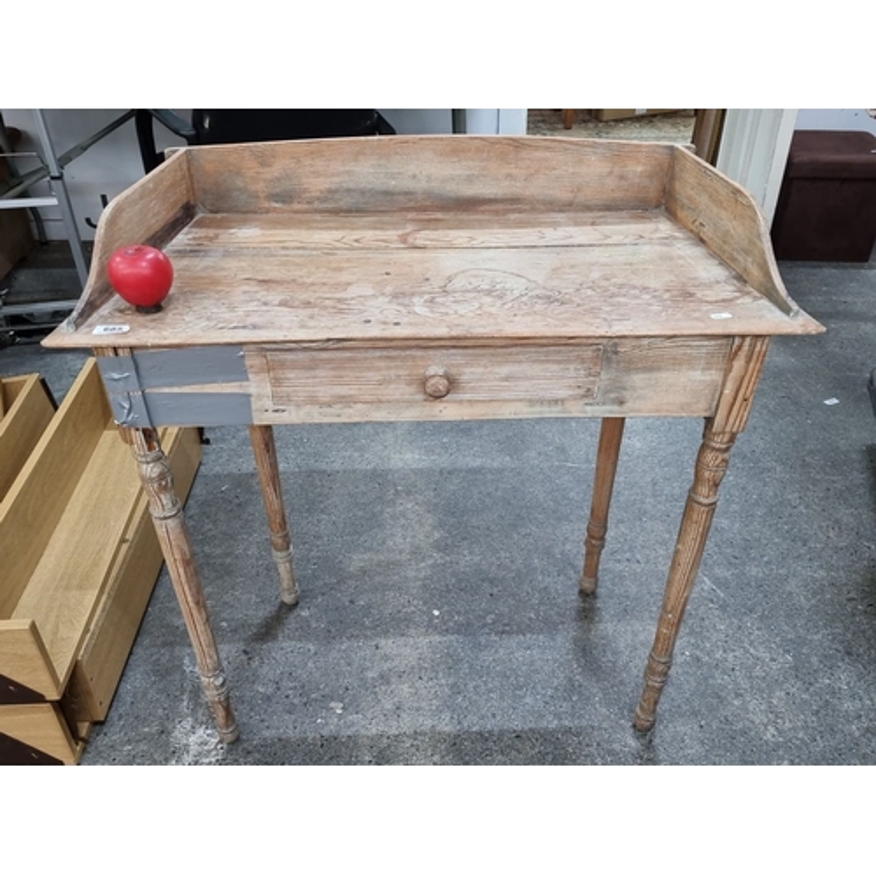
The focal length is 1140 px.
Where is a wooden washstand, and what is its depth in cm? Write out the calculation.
Location: (438, 316)
Edge pixels: (44, 342), (806, 316)
Apparent span = sqrt((806 - 44)^2 + (342 - 316)^2) = 762 px
True span ≈ 94.0 cm
Depth = focal length * true span / apparent span = 1140 * 94.0 / 762 = 140.6 cm
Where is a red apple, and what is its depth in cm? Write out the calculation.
Location: (141, 275)
Edge pixels: (118, 249), (162, 300)
Apparent span = sqrt((162 - 118)^2 + (300 - 249)^2) = 67 px
True span ≈ 7.7 cm
Depth = focal length * true span / apparent span = 1140 * 7.7 / 67 = 131.0 cm
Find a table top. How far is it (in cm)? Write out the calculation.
Location: (445, 263)
Edge pixels: (93, 274), (771, 258)
Apparent span = sqrt((771 - 93)^2 + (274 - 258)^2) = 678 px
True span ≈ 84.9 cm
Depth = focal length * true span / apparent span = 1140 * 84.9 / 678 = 142.8 cm
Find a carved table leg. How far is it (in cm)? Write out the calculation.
Location: (183, 573)
Edge pixels: (141, 430), (232, 741)
Apparent span = sqrt((232 - 141)^2 + (741 - 430)^2) = 324 px
True span ≈ 42.5 cm
Depth = focal length * true span / apparent span = 1140 * 42.5 / 324 = 149.5 cm
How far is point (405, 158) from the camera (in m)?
1.63
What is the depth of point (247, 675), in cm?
184.0
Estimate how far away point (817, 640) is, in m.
1.88
